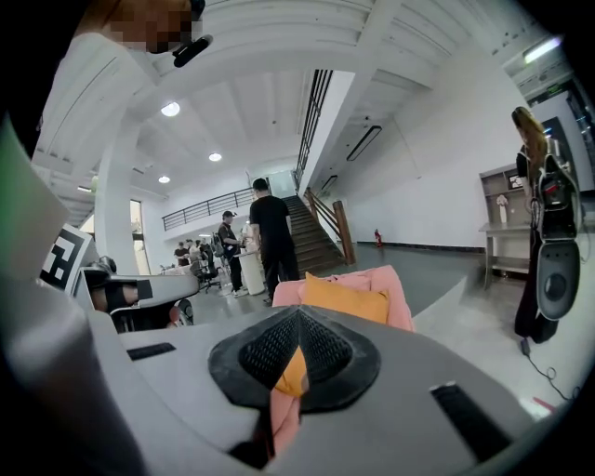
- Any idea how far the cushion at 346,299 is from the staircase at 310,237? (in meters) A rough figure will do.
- 3.0 metres
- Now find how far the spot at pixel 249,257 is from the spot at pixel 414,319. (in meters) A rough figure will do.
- 2.3 metres
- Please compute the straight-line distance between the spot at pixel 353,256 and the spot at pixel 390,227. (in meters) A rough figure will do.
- 1.2 metres
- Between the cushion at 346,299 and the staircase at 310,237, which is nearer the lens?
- the cushion
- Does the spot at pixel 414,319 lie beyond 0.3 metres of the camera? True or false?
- true
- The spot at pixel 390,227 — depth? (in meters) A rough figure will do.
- 2.9 metres
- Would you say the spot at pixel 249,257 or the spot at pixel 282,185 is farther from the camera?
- the spot at pixel 282,185
